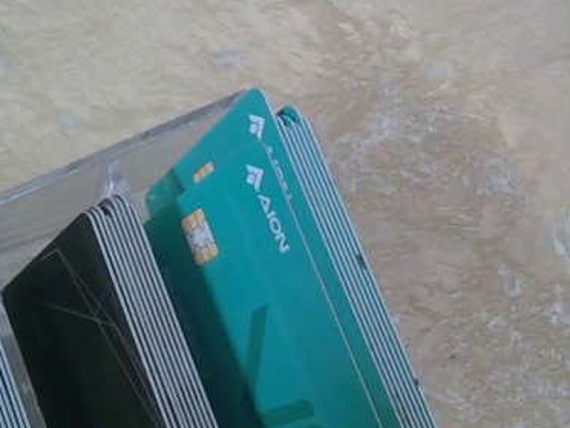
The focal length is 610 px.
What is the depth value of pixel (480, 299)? 18.5 cm
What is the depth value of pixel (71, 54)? 19.7 cm
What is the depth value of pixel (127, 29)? 20.0 cm
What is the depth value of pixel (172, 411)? 11.4 cm
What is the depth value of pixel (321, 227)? 11.2 cm
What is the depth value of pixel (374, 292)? 10.9 cm
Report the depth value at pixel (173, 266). 13.7 cm
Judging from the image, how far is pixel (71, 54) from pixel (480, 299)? 15.0 cm
